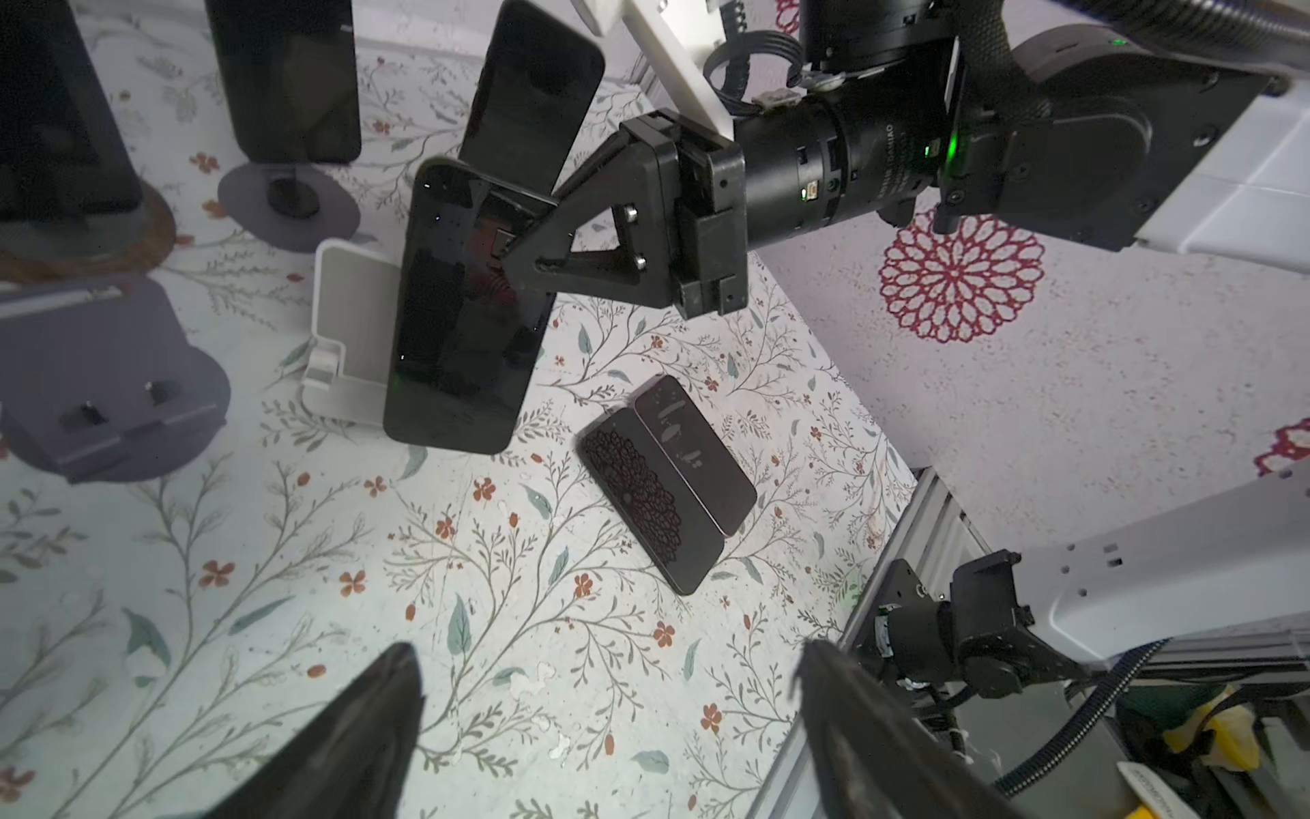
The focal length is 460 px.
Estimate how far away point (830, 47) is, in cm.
18.6
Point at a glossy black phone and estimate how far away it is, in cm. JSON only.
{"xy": [471, 325], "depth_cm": 23.9}
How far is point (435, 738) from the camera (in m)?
0.251
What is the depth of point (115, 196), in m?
0.239
